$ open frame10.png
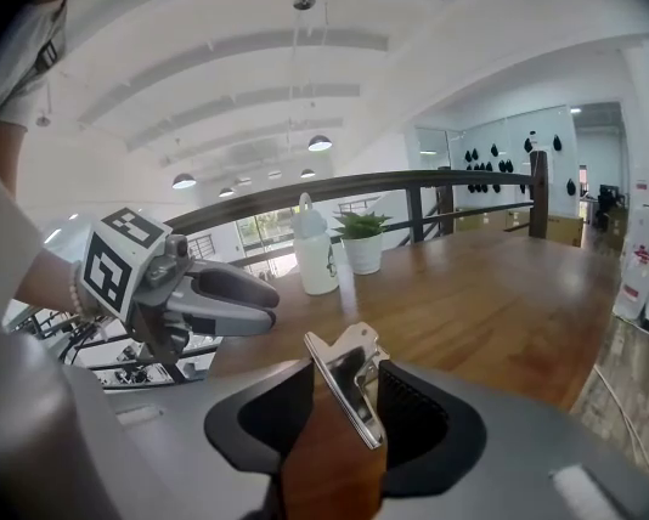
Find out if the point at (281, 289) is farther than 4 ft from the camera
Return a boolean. False
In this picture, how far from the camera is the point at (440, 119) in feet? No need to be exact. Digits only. 9
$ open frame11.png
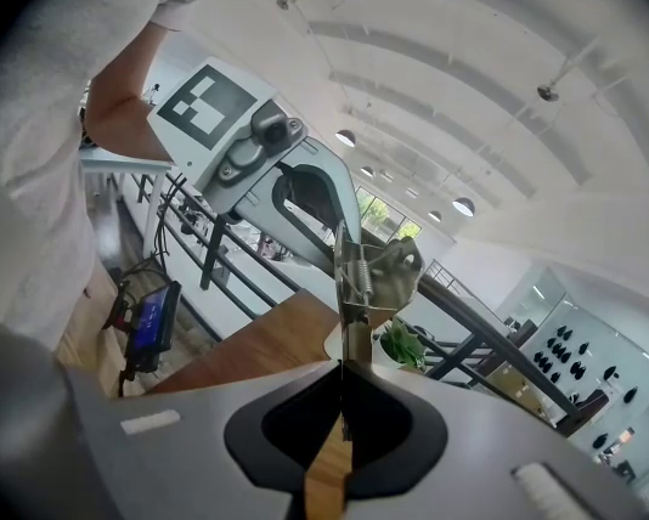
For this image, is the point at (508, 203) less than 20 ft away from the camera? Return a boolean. True
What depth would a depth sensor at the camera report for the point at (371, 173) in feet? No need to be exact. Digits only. 19
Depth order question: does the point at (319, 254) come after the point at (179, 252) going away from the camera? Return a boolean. False
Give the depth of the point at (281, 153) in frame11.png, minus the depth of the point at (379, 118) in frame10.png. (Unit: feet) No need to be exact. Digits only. -10
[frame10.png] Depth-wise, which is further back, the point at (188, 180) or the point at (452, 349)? point at (188, 180)
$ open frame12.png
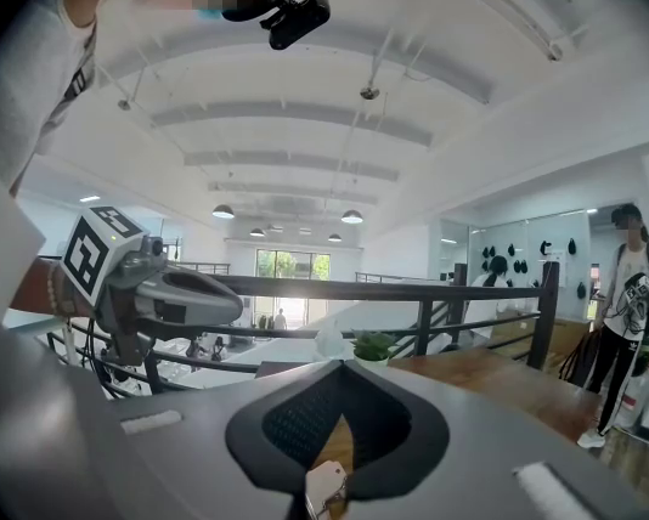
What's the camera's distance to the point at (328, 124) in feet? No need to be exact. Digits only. 10
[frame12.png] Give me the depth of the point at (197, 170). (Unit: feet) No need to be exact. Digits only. 15
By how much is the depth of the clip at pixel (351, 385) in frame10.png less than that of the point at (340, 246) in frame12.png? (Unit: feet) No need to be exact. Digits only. 20
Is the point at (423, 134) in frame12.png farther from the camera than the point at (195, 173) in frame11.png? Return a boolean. True
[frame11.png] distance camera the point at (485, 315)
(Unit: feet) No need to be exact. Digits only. 6
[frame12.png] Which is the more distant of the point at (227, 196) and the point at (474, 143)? point at (227, 196)
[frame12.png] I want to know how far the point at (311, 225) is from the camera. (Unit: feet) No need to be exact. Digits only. 21
